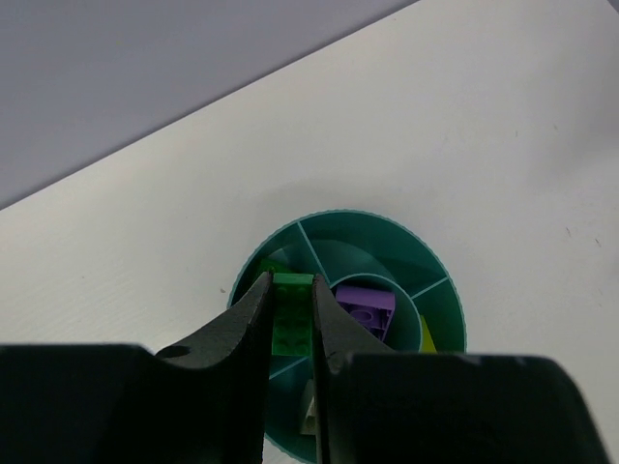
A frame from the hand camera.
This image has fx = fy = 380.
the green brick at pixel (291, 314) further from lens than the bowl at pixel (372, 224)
No
